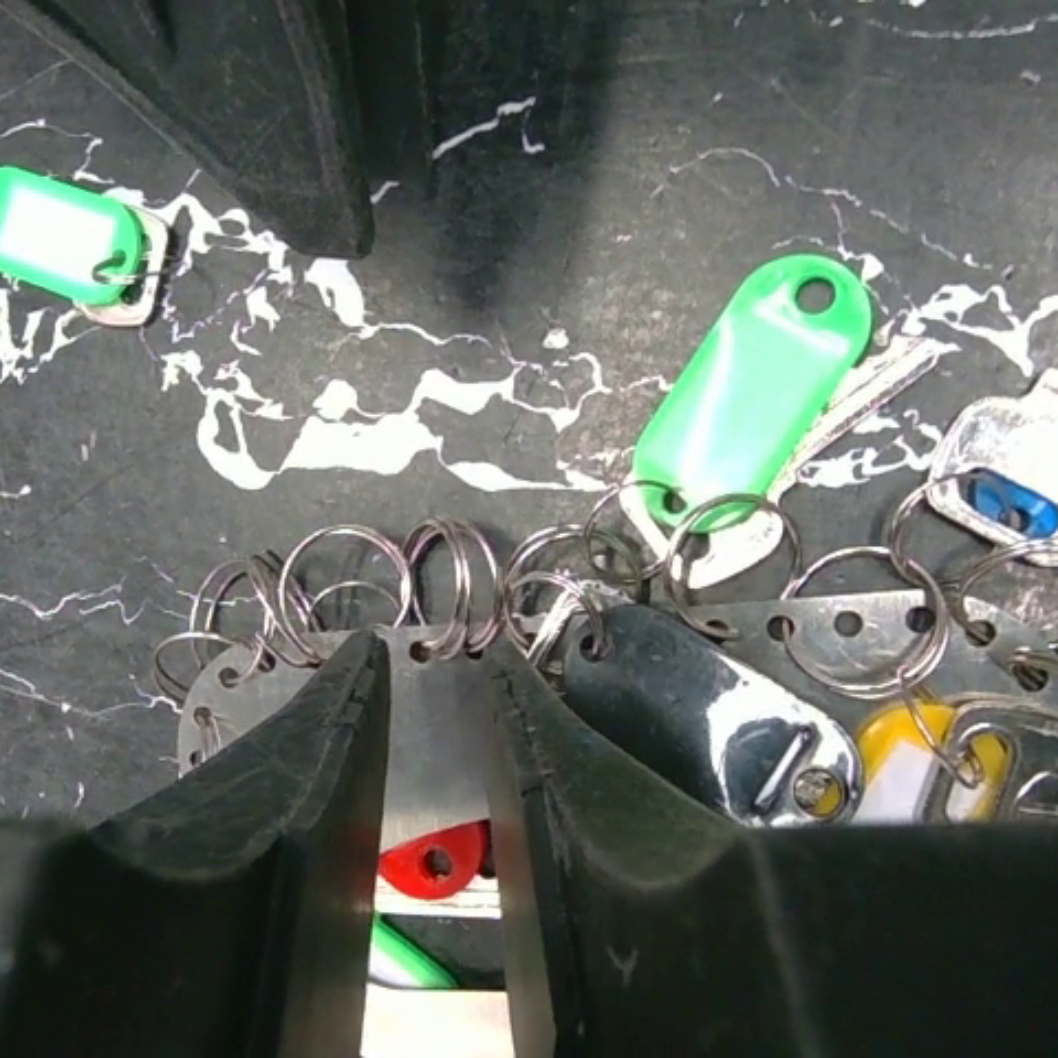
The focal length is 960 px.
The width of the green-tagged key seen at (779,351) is 0.8 inches.
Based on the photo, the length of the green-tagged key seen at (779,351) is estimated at 1.9 inches.
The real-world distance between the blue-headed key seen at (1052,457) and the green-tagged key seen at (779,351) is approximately 1.6 inches.
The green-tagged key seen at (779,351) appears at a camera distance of 5.9 inches.
